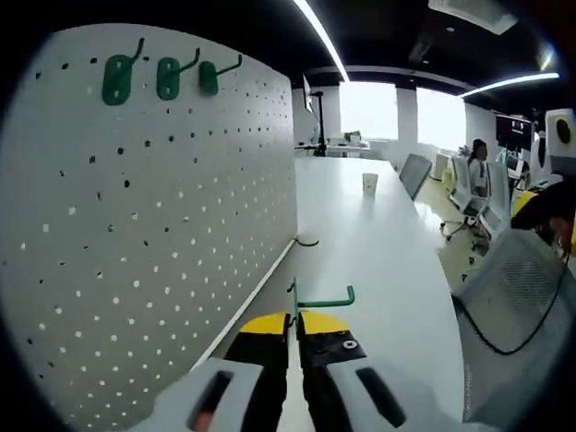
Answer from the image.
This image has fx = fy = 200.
the white pegboard near (149,226) distance from lens (inches): 5.2
point (370,124) observed depth (inches): 190.4
front-most of point (334,225), the long white table near (379,246): long white table near (379,246)
depth at point (288,80) (inches): 13.2
